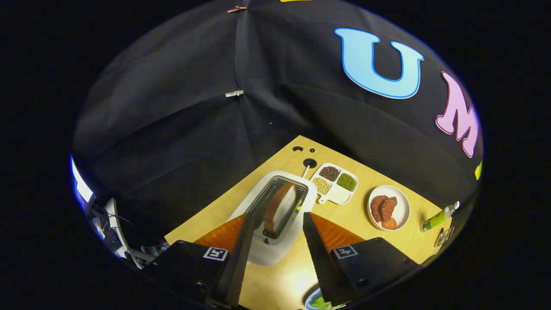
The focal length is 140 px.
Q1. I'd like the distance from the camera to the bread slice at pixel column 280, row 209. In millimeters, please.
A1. 204 mm.

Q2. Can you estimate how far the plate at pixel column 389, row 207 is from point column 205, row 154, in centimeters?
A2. 92.9 cm.

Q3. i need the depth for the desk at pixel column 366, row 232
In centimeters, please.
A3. 32.1 cm.

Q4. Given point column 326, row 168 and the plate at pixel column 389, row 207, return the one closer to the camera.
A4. The plate at pixel column 389, row 207.

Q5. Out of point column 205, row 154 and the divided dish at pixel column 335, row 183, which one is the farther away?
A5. Point column 205, row 154.

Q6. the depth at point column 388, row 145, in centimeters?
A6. 44.8 cm.

